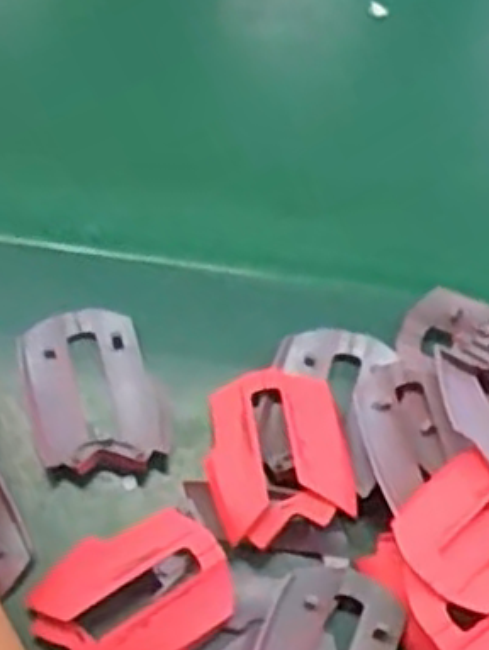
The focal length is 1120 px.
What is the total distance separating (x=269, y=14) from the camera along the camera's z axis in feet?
2.998

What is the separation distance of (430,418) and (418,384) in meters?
0.016

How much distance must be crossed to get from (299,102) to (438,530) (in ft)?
1.960

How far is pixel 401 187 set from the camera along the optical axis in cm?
102.0

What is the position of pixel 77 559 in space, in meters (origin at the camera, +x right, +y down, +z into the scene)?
(-0.068, 0.096, 0.447)

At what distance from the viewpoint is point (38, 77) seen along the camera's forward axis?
36.36 inches

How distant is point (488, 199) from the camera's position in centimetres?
100.9

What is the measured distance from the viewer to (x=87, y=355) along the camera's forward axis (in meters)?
0.516

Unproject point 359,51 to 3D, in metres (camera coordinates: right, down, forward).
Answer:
(0.091, -0.217, 0.950)

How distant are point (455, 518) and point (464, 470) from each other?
22 millimetres

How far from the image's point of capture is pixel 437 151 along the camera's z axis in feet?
3.270

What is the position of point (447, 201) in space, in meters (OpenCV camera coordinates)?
(0.177, -0.106, 1.015)

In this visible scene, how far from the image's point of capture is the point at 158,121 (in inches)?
38.77

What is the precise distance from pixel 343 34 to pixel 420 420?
52.2 centimetres

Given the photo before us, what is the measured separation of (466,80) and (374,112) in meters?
0.082

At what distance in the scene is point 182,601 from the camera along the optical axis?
0.447 m

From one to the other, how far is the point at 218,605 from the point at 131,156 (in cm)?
60.9

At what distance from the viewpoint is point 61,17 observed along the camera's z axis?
0.892 m
